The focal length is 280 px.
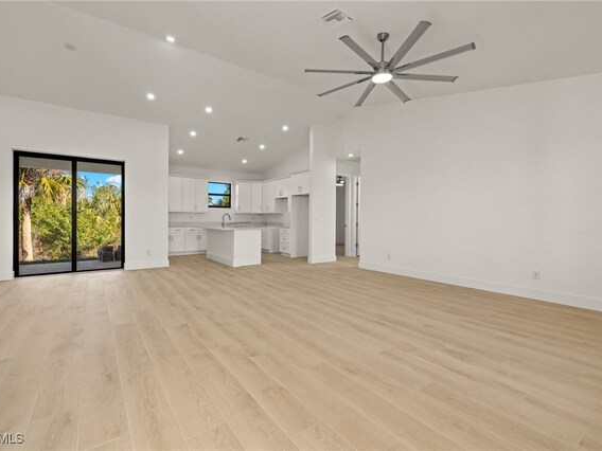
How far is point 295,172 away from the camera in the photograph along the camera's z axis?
8624 mm

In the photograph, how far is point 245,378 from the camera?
1881 mm

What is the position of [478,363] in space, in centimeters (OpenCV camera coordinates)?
(136, 107, 219)

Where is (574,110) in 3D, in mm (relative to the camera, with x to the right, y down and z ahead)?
(3643, -1537, 3852)

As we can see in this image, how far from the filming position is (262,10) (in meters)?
3.08

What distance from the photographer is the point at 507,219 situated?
4403 millimetres

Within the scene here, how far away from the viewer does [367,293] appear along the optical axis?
4174 mm

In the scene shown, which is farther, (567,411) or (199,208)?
(199,208)

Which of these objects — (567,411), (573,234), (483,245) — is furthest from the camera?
(483,245)

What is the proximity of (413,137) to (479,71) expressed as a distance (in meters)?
1.56

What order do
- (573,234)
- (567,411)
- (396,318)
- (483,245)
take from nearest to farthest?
(567,411) → (396,318) → (573,234) → (483,245)

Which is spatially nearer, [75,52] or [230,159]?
[75,52]

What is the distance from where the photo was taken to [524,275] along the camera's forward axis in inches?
167

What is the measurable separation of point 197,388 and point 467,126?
538 cm

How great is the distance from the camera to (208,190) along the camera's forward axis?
28.6 ft

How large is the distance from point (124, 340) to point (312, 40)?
4.08 metres

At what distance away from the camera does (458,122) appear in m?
4.91

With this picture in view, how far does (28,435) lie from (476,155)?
589 cm

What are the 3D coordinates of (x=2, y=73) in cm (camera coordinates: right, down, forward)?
(-470, -239, 413)

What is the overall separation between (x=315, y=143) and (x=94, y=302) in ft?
18.4

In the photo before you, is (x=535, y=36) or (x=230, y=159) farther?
(x=230, y=159)

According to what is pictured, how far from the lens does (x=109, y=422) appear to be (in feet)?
4.66

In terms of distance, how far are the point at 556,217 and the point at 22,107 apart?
8.85 metres
